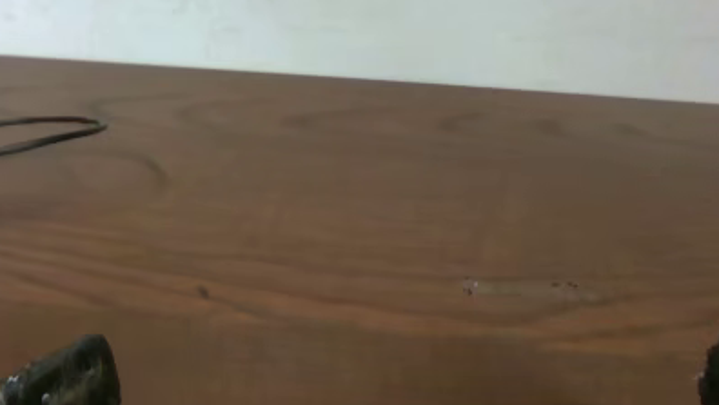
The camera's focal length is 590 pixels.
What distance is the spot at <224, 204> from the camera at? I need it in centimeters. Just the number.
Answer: 42.7
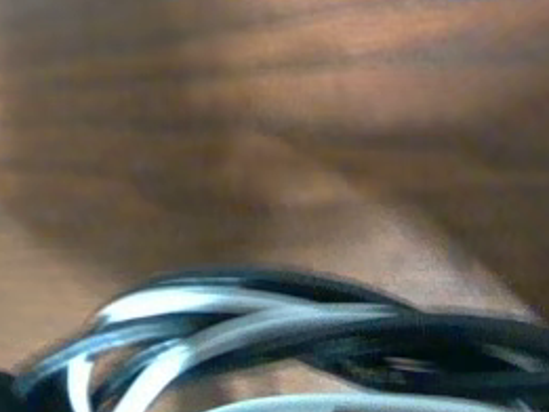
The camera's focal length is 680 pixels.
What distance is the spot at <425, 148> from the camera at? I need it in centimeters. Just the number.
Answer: 15.0
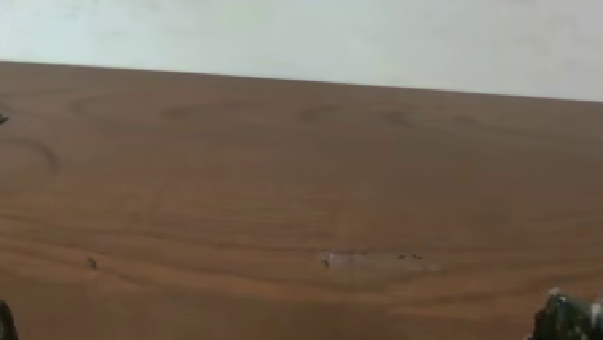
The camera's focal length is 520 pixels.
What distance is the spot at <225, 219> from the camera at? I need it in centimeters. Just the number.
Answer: 38.5
